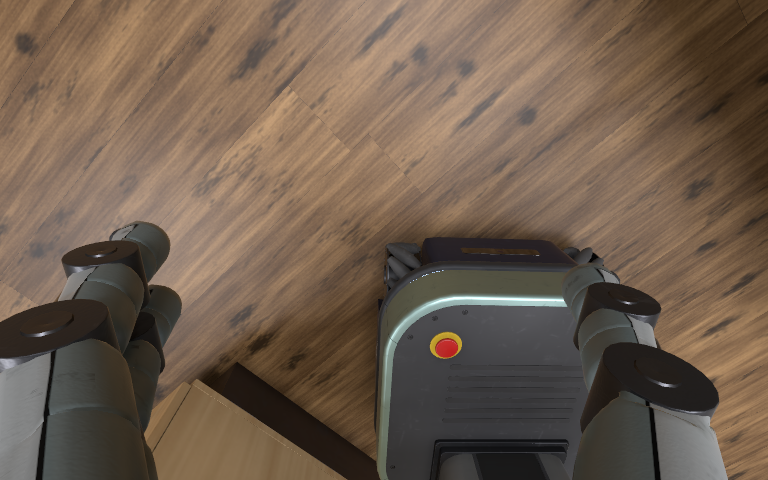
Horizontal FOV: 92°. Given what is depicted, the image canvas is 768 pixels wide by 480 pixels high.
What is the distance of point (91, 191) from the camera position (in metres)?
0.69

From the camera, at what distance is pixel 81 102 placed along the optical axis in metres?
0.63

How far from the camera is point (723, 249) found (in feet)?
2.57

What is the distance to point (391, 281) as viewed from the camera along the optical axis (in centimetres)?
64.6

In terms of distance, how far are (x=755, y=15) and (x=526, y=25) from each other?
38.6 cm

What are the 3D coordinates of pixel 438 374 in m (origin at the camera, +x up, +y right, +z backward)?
(-0.207, 0.084, -0.567)

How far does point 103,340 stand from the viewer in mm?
67

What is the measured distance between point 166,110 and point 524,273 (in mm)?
664

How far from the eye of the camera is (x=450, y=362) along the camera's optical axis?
55.9 cm

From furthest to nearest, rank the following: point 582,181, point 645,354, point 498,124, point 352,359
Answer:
1. point 352,359
2. point 582,181
3. point 498,124
4. point 645,354

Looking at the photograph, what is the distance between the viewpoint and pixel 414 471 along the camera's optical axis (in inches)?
25.54

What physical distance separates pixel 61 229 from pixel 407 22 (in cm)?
75.3

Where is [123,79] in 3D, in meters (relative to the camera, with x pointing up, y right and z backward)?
(0.270, -0.438, -0.619)

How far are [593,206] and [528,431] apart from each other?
1.451ft

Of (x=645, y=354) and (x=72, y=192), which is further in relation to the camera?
(x=72, y=192)

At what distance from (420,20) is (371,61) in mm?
101

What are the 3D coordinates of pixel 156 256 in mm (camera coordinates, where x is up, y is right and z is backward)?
(-5, -67, -109)

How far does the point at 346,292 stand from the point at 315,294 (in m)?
0.07

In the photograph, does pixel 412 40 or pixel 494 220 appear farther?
pixel 494 220

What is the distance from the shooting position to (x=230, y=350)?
33.05 inches

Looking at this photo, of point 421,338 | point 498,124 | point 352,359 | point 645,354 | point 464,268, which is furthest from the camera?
point 352,359

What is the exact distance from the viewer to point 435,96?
0.65 metres

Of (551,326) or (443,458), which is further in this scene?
(443,458)
